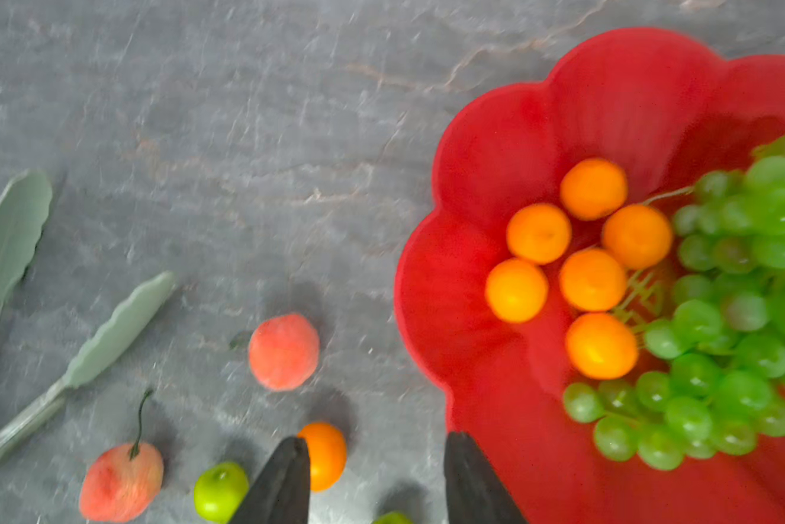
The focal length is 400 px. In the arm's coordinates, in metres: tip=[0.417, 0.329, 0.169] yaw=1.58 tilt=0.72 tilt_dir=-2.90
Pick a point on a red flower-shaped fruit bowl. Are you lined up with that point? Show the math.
Red flower-shaped fruit bowl: pixel (618, 89)
Spot straight below the gripper: (421, 377)
Offset right in the picture: about 0.117 m
Offset up in the picture: about 0.149 m
Picture right, in the arm's axes = (cos(yaw), sin(yaw)) = (cos(1.58), sin(1.58)) = (-0.009, 1.000)
Picture up, in the arm's axes = (-sin(yaw), cos(yaw)) = (-1.000, -0.009)
Move = offset right * picture right + offset up * picture up = 0.117 * (-0.009, 1.000) + 0.149 * (-1.000, -0.009) = (-0.150, 0.116) m
New position = tip + move = (0.417, 0.329) + (-0.150, 0.116) = (0.267, 0.445) m
Distance to move = sqrt((-0.150)^2 + 0.116^2) = 0.190 m
Lined up (within 0.02 m)? 0.190 >= 0.02, so no
